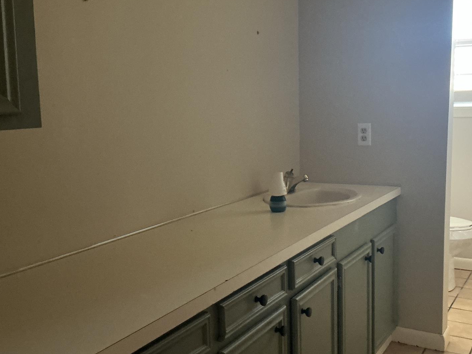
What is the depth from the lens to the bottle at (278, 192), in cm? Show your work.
Edge pixels: (278, 172), (277, 212)
Real size across the view ≈ 16.8 cm
Apparent size = √((278 − 277)² + (212 − 172)²) = 40 px
Focal length ≈ 550 px
Depth = focal length × real size ÷ apparent size = 550 × 16.8 ÷ 40 = 231.0 cm
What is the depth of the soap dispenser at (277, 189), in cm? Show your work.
Edge pixels: (278, 172), (277, 212)
Real size across the view ≈ 16.8 cm
Apparent size = √((278 − 277)² + (212 − 172)²) = 40 px
Depth = focal length × real size ÷ apparent size = 550 × 16.8 ÷ 40 = 231.0 cm
